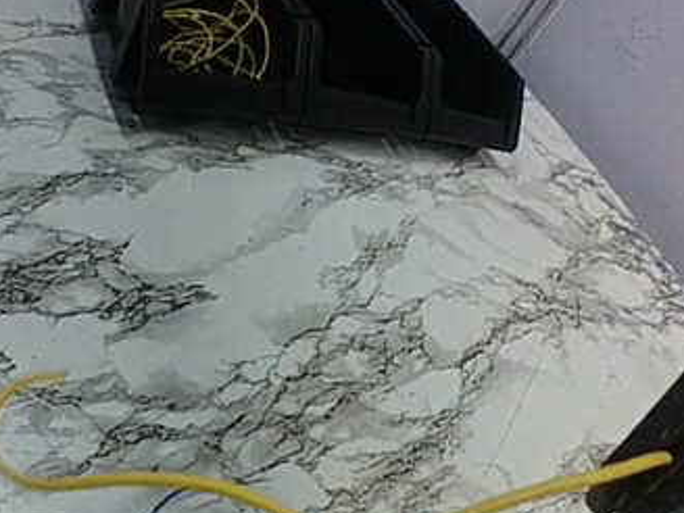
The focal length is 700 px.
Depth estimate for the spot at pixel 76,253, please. It's 351 mm away.
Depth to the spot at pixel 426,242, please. Its depth is about 512 mm.
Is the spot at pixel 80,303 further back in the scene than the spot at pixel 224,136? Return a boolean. False
